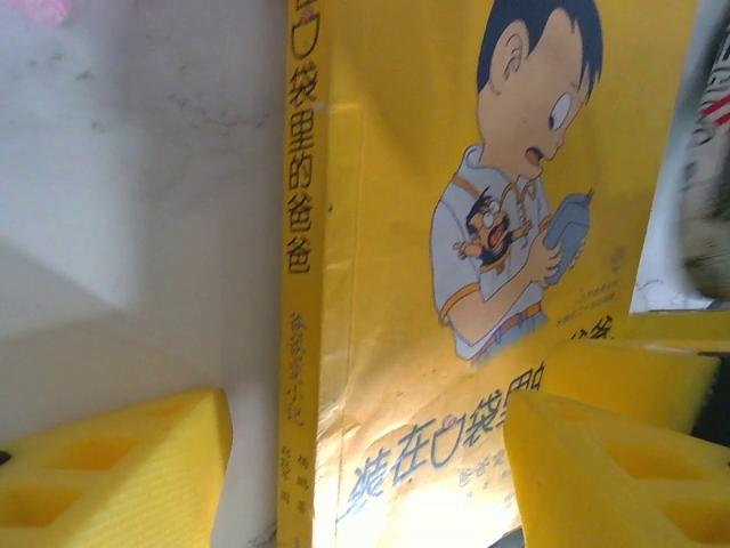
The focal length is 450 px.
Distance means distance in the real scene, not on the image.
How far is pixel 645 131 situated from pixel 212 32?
14.1 cm

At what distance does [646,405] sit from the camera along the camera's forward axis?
93 mm

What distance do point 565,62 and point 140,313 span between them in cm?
11.3

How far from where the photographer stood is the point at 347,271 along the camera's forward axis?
0.284 feet

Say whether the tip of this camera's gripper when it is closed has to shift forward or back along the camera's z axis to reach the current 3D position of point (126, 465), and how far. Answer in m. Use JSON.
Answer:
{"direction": "back", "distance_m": 0.034}

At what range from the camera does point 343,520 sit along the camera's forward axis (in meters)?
0.106

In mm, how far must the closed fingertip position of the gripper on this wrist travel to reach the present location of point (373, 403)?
6

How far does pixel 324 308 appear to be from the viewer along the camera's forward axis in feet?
0.280

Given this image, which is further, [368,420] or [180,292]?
[368,420]

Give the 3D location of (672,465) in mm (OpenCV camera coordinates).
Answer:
(46, 29, 65)

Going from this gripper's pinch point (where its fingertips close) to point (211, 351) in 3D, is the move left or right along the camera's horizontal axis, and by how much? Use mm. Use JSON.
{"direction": "left", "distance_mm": 30}

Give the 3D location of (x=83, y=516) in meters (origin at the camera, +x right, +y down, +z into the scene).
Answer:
(-0.032, 0.028, 0.051)

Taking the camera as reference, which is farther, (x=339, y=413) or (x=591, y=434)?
(x=339, y=413)

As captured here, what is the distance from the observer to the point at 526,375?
0.468 feet

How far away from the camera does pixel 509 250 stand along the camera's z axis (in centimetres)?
11.8

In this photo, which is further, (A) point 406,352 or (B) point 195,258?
(A) point 406,352

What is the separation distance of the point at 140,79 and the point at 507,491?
16.4 cm

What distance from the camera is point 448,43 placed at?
8.7 cm

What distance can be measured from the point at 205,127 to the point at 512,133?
2.76 inches

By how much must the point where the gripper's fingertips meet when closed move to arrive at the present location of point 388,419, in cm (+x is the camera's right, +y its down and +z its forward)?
(0.5, 0.5, 1.1)

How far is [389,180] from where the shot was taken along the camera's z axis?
3.43 inches

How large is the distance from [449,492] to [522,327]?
0.178ft

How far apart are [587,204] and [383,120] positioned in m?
0.085

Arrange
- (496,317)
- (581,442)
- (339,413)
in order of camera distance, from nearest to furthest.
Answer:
1. (581,442)
2. (339,413)
3. (496,317)

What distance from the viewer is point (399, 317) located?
9.9 cm

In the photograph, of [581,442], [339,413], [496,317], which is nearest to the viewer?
[581,442]

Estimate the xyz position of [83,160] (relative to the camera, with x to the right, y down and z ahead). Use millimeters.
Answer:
(-41, -17, 65)
